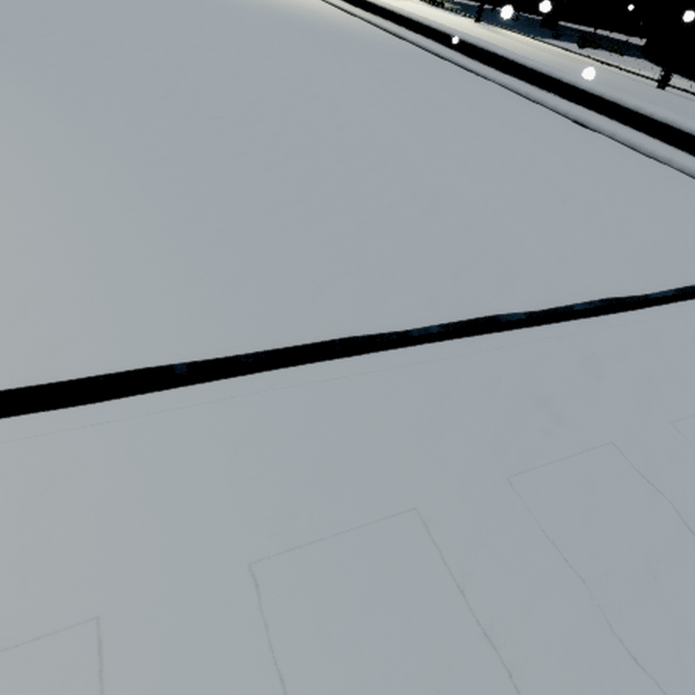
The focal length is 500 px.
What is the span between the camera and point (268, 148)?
2.87 m

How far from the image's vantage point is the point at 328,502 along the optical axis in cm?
124

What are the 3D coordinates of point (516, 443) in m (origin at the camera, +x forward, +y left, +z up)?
(1.48, -0.49, -0.27)

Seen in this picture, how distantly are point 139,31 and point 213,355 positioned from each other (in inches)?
184

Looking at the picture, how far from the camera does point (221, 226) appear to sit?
2.10 m

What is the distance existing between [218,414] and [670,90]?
9311 mm

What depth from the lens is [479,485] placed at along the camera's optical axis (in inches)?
53.1

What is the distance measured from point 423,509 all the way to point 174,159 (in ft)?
7.13

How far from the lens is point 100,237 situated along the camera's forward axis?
1.88m

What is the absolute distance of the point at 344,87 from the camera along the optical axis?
4314mm

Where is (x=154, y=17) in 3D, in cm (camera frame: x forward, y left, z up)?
(525, 217, 372)

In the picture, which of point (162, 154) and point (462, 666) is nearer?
point (462, 666)

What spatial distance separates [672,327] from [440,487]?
4.88 feet

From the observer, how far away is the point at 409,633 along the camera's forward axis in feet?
3.49

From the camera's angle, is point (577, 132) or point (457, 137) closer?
point (457, 137)

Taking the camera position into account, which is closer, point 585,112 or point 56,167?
point 56,167

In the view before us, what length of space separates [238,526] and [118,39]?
478 centimetres

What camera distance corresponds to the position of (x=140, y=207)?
6.92 ft

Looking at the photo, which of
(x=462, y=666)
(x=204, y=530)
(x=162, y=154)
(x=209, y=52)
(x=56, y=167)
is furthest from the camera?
(x=209, y=52)

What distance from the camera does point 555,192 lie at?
126 inches

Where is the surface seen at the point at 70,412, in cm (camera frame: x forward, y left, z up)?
(130, 70, -16)

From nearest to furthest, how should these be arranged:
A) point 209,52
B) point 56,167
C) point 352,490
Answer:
point 352,490
point 56,167
point 209,52

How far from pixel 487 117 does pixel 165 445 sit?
4.36 metres
